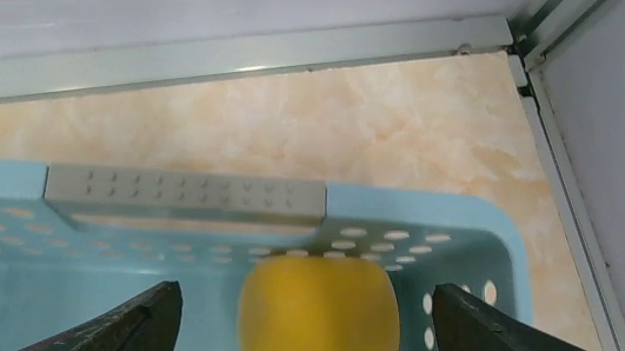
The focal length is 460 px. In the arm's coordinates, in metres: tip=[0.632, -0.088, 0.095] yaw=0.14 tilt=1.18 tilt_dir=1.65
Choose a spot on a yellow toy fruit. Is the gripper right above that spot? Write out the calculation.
Yellow toy fruit: pixel (317, 317)
Going straight down, the gripper lands at: (304, 298)
Offset right in the image ≈ 0.004 m
Offset up in the image ≈ -0.006 m
Image right, in the arm's axes = (cos(yaw), sin(yaw)) = (cos(0.14), sin(0.14)) = (0.990, 0.140)
Image up, in the arm's axes = (-sin(yaw), cos(yaw)) = (-0.140, 0.990)
Move = offset right * image right + offset up * image up = 0.004 * (0.990, 0.140) + (-0.006) * (-0.140, 0.990) = (0.005, -0.005) m
Target = tip + move = (0.632, -0.088) + (0.005, -0.005) = (0.637, -0.093) m
Length of the move = sqrt(0.005^2 + (-0.005)^2) = 0.007 m
Lined up (within 0.02 m)? 0.007 < 0.02, so yes
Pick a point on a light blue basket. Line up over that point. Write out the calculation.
Light blue basket: pixel (30, 270)
Going straight down, the gripper lands at: (304, 298)
Offset right in the image ≈ -0.111 m
Offset up in the image ≈ 0.017 m
Image right, in the arm's axes = (cos(yaw), sin(yaw)) = (cos(0.14), sin(0.14)) = (0.990, 0.140)
Image up, in the arm's axes = (-sin(yaw), cos(yaw)) = (-0.140, 0.990)
Move = offset right * image right + offset up * image up = -0.111 * (0.990, 0.140) + 0.017 * (-0.140, 0.990) = (-0.112, 0.001) m
Target = tip + move = (0.632, -0.088) + (-0.112, 0.001) = (0.520, -0.087) m
Length of the move = sqrt((-0.112)^2 + 0.001^2) = 0.112 m
Lined up before moving (within 0.02 m)? 0.112 >= 0.02, so no
